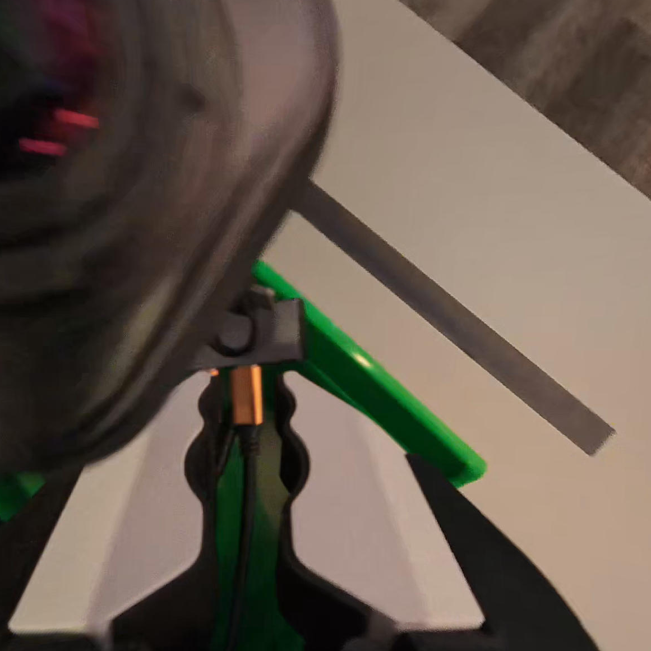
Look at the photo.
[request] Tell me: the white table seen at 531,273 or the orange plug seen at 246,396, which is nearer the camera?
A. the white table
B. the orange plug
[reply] B
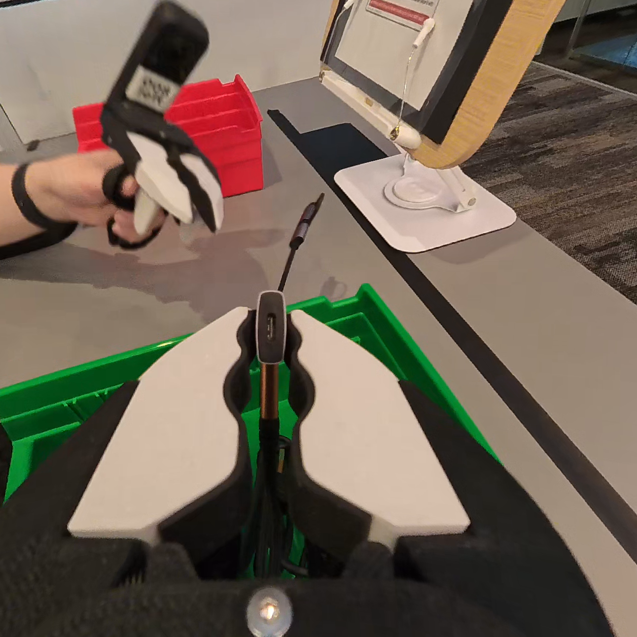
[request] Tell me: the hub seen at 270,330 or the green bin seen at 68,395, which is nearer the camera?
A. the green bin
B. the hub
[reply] B
